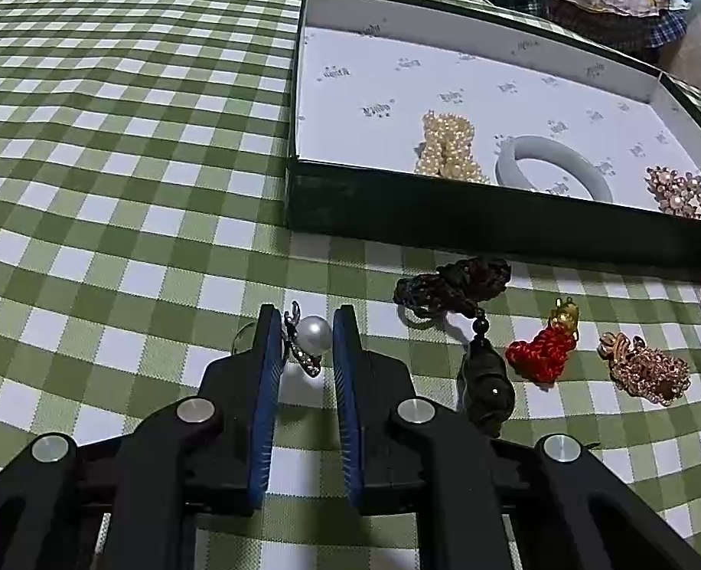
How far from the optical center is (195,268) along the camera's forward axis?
0.16 m

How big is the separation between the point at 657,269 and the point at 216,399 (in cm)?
23.1

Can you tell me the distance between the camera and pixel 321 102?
9.41 inches

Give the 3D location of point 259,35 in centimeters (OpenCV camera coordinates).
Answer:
(-6.0, -16.6, 28.1)

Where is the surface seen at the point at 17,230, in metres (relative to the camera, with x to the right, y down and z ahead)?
(-0.129, -0.016, 0.150)

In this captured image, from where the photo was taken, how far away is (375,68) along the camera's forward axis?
0.28m

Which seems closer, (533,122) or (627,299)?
(627,299)

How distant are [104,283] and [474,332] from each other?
130 mm

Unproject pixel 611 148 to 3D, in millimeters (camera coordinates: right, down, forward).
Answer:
(183, -85, 280)

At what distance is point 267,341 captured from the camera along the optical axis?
10.2 cm

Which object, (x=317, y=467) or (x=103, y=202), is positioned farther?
(x=103, y=202)

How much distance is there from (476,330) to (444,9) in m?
0.26

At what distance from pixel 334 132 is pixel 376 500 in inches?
7.47

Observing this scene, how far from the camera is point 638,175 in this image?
268mm

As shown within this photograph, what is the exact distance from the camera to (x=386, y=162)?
0.711ft

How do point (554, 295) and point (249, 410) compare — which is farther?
point (554, 295)

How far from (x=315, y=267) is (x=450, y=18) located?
243 mm

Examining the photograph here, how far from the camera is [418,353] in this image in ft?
0.53

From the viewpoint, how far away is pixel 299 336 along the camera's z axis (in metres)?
0.14

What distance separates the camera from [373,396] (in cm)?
8.6

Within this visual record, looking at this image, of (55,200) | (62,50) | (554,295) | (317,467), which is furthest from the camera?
(62,50)

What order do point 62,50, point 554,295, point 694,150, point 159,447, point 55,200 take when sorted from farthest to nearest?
point 694,150 → point 62,50 → point 554,295 → point 55,200 → point 159,447

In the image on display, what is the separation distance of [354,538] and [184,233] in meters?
0.12
